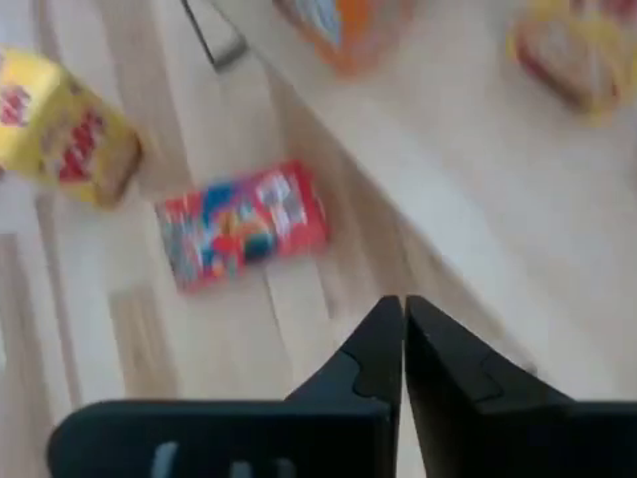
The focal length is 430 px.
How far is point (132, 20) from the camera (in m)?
0.40
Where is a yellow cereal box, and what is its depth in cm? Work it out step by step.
Location: (36, 125)
Edges: (31, 176), (71, 77)
Size in pixels = √((71 − 31)² + (176 − 77)²) = 107 px
True size ≈ 6.9 cm
Distance from the camera = focal length × true size ÷ size in pixels = 430 × 6.9 ÷ 107 = 27.7 cm
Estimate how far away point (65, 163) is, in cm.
29.5
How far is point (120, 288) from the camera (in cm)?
36.4
